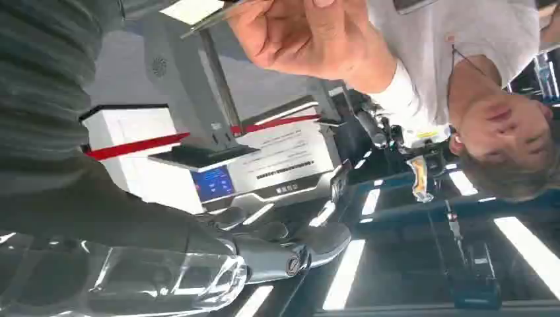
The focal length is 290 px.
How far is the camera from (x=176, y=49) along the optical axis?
111.7cm

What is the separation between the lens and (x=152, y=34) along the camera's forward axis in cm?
111.6

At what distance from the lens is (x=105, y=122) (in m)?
1.903

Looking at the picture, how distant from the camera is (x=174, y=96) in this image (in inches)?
44.10

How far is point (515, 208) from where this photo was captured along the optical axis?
2.483 meters

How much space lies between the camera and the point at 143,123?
2150 millimetres

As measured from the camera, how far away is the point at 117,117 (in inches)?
78.00

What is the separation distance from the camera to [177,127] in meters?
2.406

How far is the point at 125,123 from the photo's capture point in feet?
6.625
